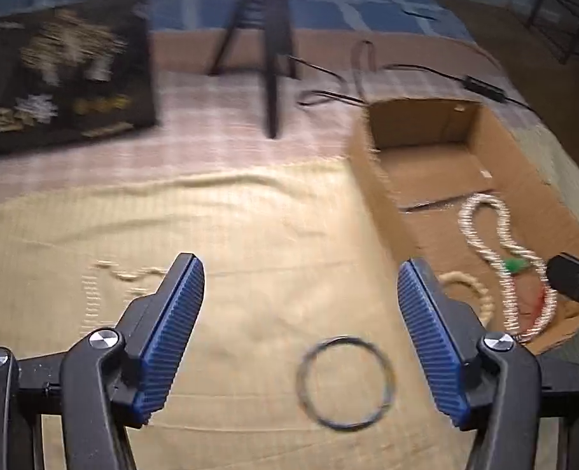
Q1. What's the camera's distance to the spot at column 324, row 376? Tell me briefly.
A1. I'd estimate 0.275m.

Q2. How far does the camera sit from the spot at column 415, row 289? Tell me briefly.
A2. I'd estimate 0.100m.

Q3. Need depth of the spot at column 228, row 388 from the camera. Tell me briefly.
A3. 0.261m.

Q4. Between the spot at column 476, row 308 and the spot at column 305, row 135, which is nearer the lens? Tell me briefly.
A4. I'd say the spot at column 476, row 308.

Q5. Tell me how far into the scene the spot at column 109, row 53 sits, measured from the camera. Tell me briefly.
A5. Looks like 0.299m.

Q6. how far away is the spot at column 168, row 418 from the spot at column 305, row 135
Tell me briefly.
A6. Estimated: 0.305m.

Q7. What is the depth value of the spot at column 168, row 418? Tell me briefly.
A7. Maybe 0.243m.

